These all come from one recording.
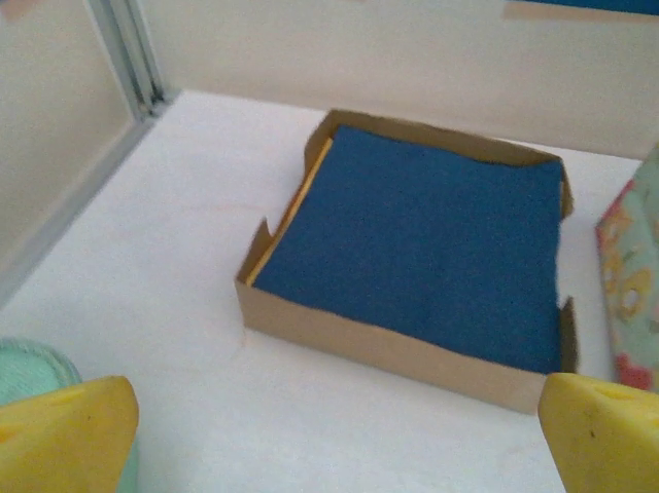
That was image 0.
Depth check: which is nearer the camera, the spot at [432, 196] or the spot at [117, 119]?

The spot at [432, 196].

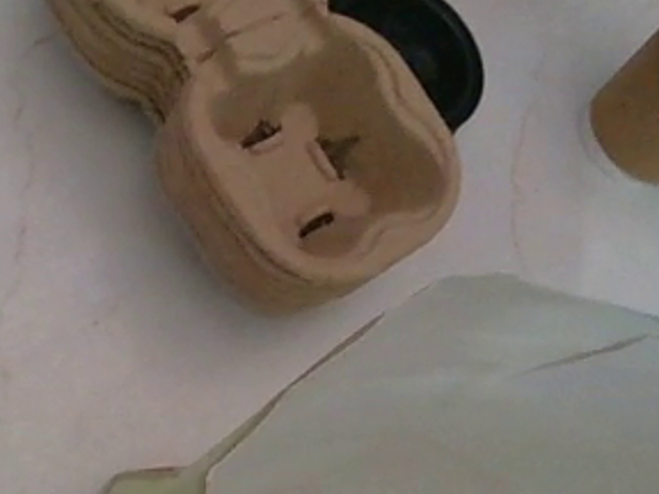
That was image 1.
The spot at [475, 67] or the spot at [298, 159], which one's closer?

The spot at [298, 159].

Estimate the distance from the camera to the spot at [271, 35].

Approximately 36.0cm.

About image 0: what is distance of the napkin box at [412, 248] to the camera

Approximately 29.3cm.

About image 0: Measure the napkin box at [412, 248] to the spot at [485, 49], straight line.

Approximately 25.3cm.

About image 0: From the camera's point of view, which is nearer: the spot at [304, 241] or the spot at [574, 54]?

The spot at [304, 241].

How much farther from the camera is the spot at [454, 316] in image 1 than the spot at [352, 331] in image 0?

20.2cm.

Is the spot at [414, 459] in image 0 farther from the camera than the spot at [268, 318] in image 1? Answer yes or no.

No.

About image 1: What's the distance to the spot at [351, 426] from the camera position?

Approximately 40.4cm.

